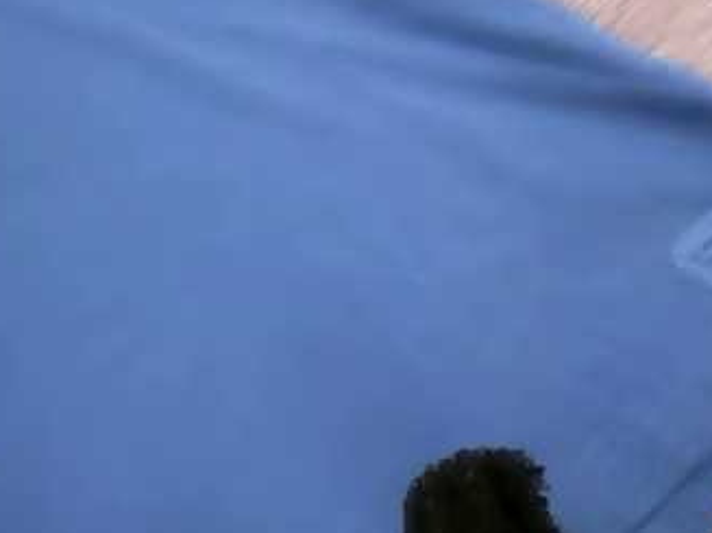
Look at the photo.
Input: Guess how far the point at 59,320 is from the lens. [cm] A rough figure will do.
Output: 22 cm
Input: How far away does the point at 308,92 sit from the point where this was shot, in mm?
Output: 245 mm
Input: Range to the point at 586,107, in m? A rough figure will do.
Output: 0.23 m
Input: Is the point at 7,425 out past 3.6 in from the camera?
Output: Yes
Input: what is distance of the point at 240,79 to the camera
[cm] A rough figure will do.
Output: 25 cm
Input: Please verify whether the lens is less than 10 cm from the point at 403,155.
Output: No
